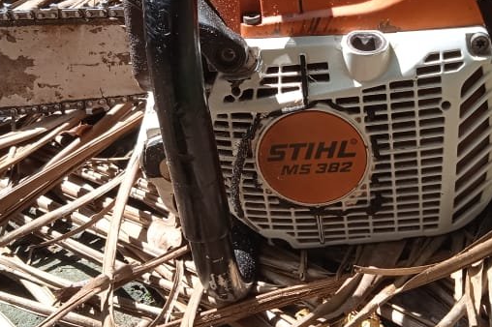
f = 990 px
[request] How far into the scene is the stihl orange badge near (x=312, y=157), counting from the camera?
[reply] Approx. 63.6 cm.
[request] the stihl orange badge near (x=312, y=157) how wide
[reply] Approx. 7.1 cm.
[request] For this image, determine the depth of the white plastic engine cover near (x=386, y=113).
[reply] Approx. 62.2 cm.
